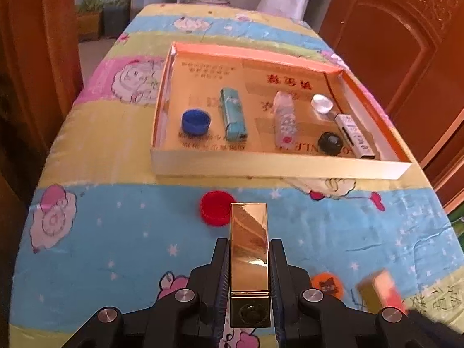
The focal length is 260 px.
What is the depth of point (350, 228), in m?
0.23
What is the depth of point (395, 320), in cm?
6.1
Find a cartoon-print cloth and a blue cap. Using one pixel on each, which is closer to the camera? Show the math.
Cartoon-print cloth: pixel (111, 233), depth ≈ 17.6 cm
Blue cap: pixel (194, 119), depth ≈ 25.7 cm
Depths: 17.6 < 25.7
Closer: cartoon-print cloth
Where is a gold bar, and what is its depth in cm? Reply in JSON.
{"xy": [250, 276], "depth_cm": 10.5}
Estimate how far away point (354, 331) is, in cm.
6.6
